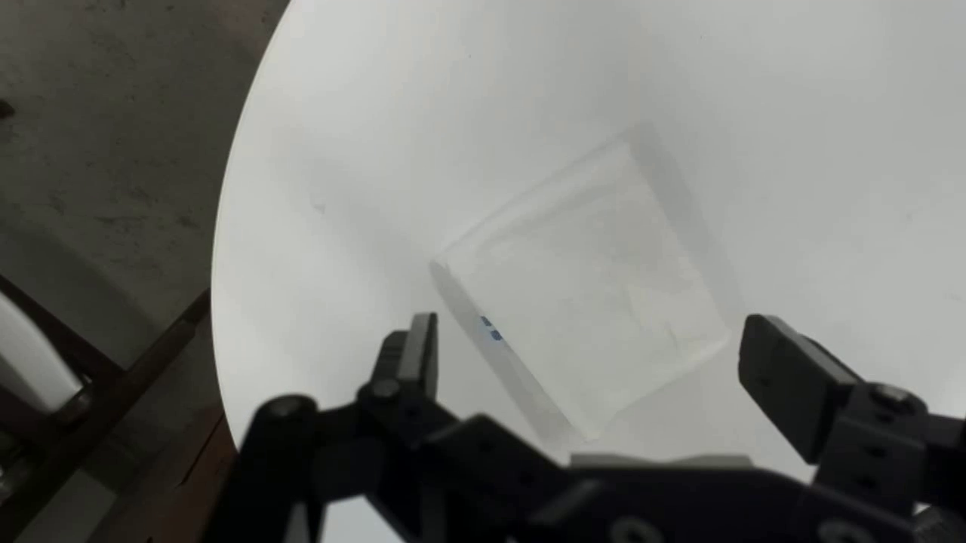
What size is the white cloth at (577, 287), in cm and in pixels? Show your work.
True size ≈ 15.6 cm
Opposite edges: (522, 196), (643, 395)
Apparent size = √((643 - 522)² + (395 - 196)²) = 233 px
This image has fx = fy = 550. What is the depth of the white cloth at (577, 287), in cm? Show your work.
Depth = focal length · true size / apparent size = 550 · 15.6 / 233 = 36.8 cm
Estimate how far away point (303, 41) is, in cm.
35.4
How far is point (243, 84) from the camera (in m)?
1.067
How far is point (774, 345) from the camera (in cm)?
14.5
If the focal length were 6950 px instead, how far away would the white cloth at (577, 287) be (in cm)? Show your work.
Depth = focal length · true size / apparent size = 6950 · 15.6 / 233 = 465.3 cm
